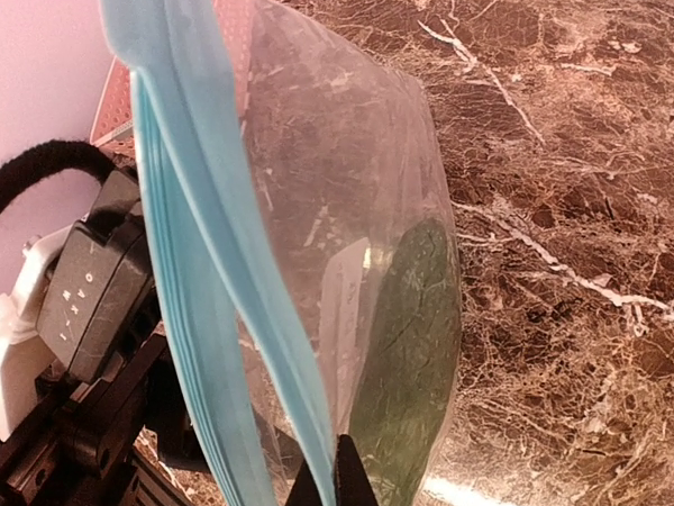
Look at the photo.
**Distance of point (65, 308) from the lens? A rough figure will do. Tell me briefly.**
About 75 mm.

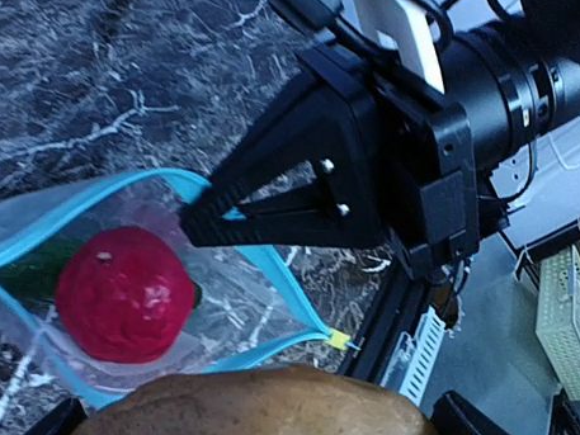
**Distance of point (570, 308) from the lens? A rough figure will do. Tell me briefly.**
About 660 mm.

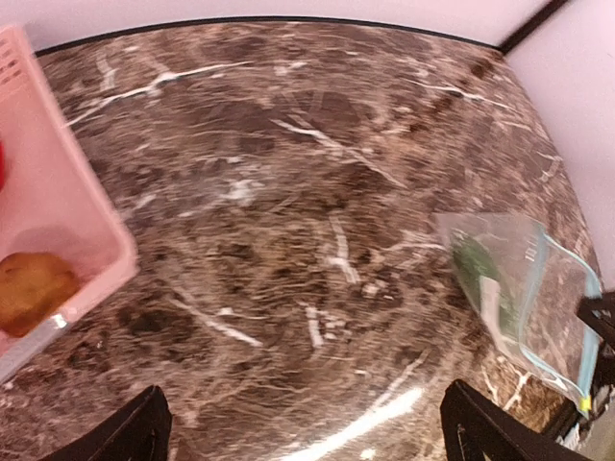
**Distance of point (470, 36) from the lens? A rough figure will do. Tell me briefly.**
About 590 mm.

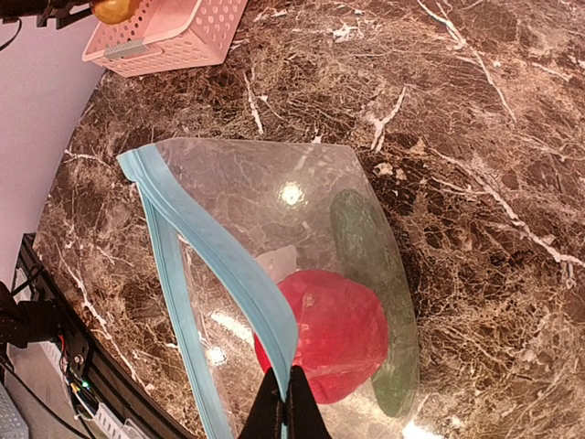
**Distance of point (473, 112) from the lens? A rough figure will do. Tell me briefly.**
About 229 mm.

